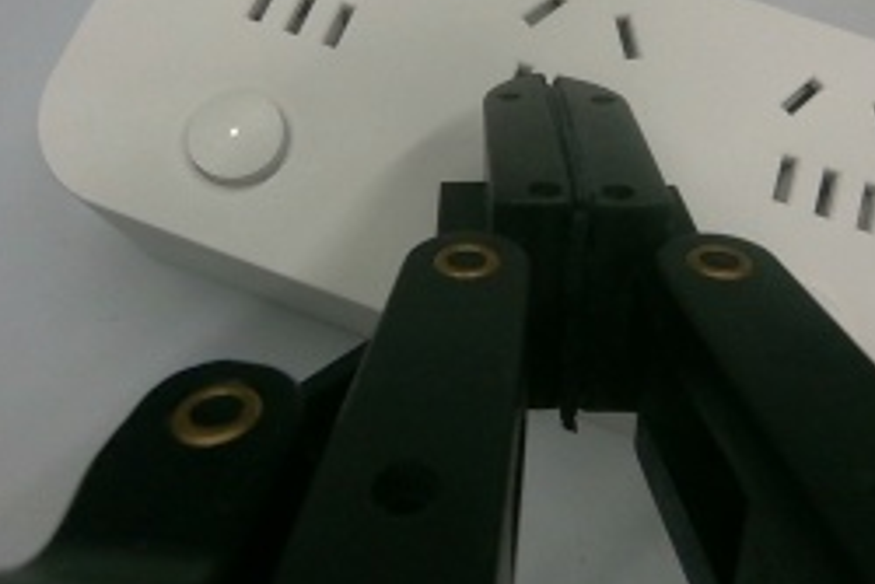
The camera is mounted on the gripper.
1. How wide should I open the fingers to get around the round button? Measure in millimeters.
14 millimetres.
